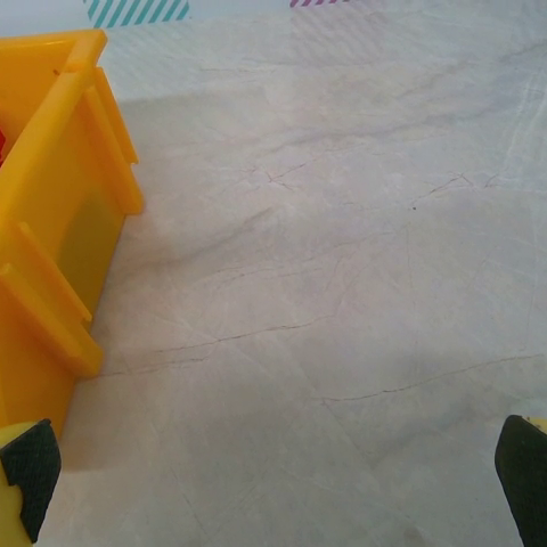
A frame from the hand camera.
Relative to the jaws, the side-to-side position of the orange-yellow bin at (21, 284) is 7.0 cm to the left.
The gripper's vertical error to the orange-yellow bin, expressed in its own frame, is 1.6 cm up.
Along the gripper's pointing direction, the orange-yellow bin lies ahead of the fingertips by 4.0 cm.
